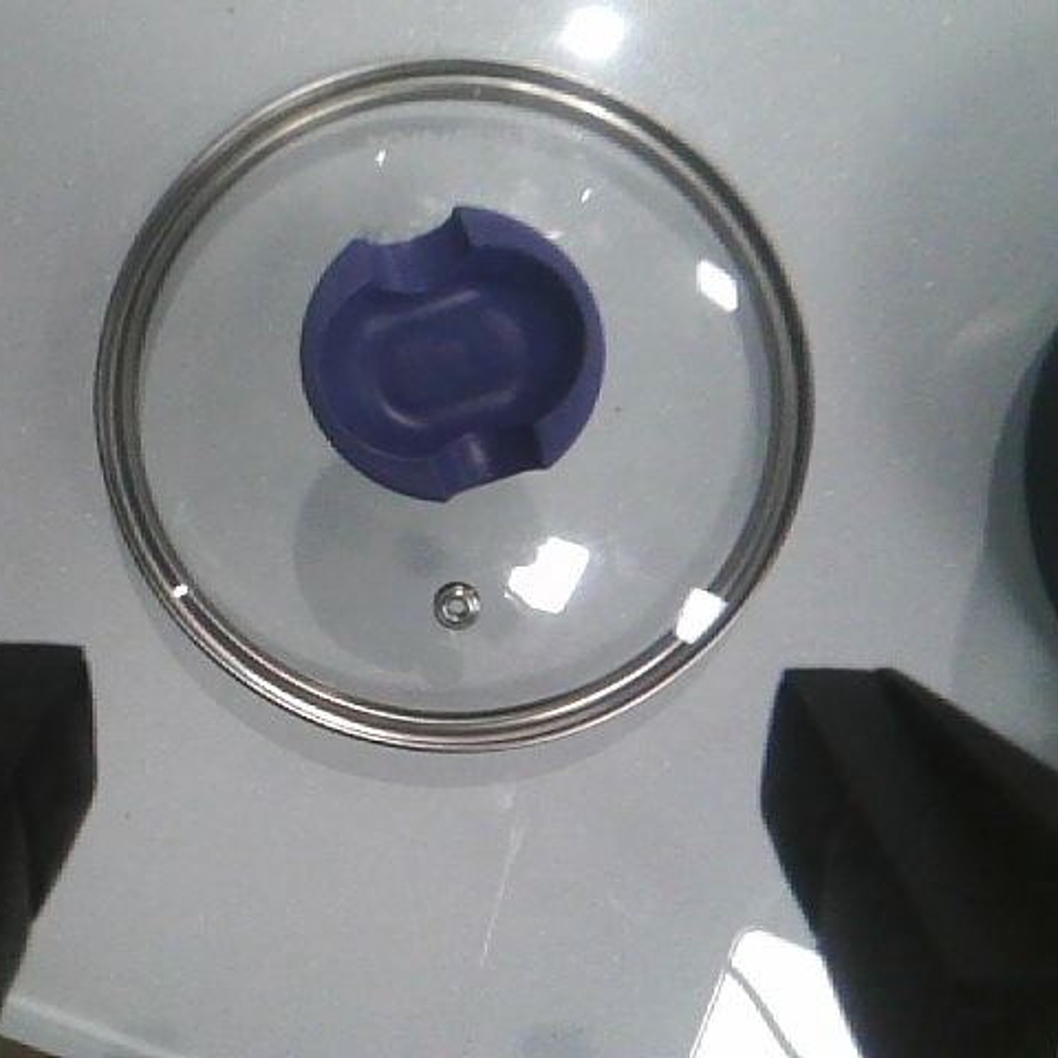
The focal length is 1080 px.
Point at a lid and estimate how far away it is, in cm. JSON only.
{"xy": [430, 265], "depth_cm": 22.2}
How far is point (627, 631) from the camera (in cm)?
26.5
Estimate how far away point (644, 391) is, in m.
0.272
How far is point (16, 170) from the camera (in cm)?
28.5
